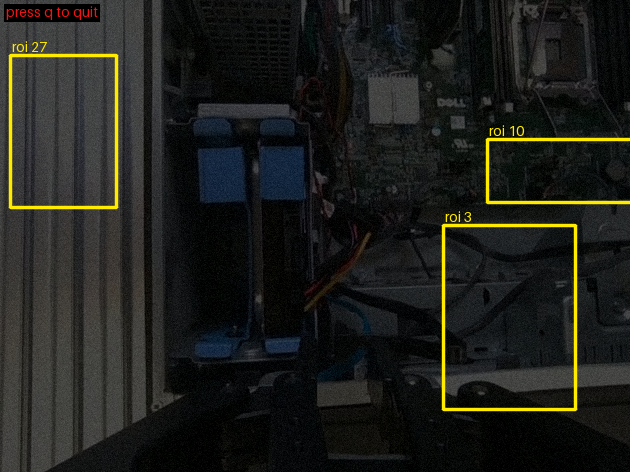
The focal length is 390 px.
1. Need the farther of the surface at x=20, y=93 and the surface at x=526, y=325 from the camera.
The surface at x=20, y=93
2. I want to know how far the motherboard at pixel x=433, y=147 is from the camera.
About 33.7 centimeters
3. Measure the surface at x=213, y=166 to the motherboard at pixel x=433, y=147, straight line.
About 21.9 centimeters
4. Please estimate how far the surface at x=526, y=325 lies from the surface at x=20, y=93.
About 42.7 centimeters
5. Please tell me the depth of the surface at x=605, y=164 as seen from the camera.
About 34.8 centimeters
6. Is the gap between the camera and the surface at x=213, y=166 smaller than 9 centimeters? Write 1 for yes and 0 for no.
0
